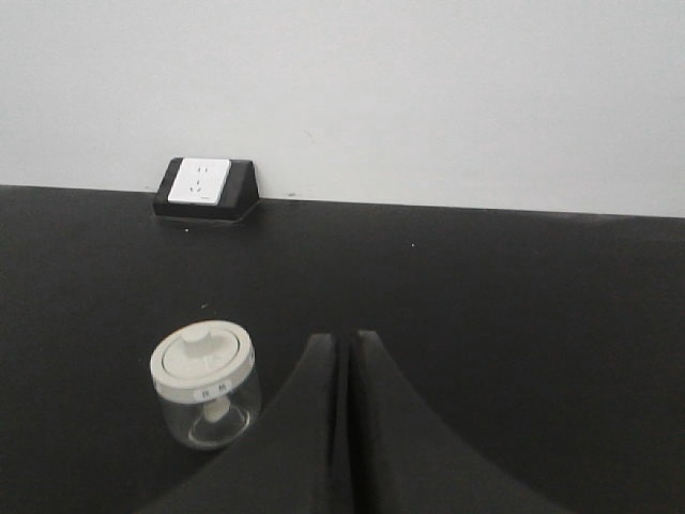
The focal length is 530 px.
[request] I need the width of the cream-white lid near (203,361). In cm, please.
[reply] about 7.8 centimetres
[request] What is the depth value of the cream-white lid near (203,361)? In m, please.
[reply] about 0.414 metres
